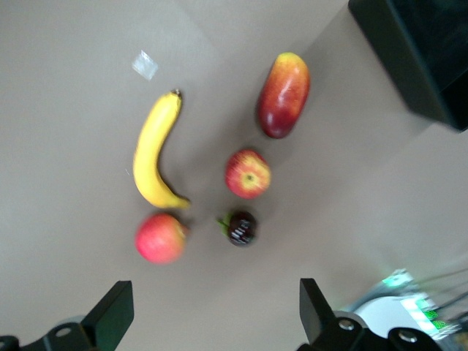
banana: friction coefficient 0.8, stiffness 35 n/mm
**The small pale scrap at (145, 63) sideways from the fingers: how far (mm)?**
120 millimeters left

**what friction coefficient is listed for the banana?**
the banana's friction coefficient is listed as 0.8.

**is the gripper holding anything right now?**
no, the gripper is open and isn't holding anything.

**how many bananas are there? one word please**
one

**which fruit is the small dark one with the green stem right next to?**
a red apple-like fruit

